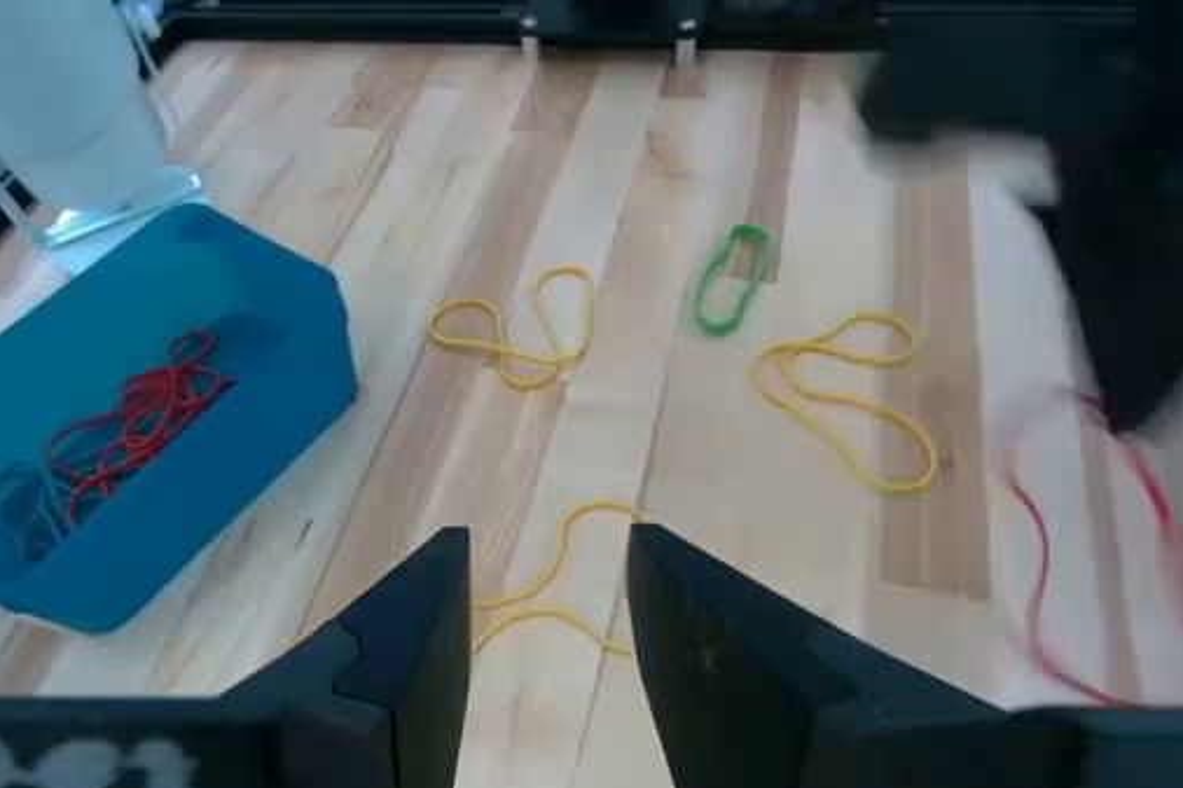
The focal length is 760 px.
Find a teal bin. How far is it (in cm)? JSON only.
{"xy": [192, 277], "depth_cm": 39.7}
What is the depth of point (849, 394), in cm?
33.8
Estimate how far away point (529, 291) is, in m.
0.403
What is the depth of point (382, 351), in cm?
39.4
